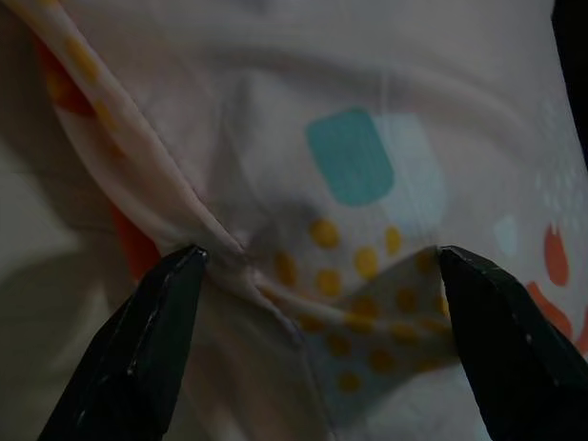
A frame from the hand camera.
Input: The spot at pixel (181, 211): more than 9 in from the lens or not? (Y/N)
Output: N
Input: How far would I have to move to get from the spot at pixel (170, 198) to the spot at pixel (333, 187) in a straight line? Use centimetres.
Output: ~4.3 cm
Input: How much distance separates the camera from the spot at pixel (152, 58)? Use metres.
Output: ~0.095 m
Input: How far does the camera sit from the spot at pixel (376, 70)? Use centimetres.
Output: ~11.0 cm
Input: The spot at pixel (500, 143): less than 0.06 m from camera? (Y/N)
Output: N
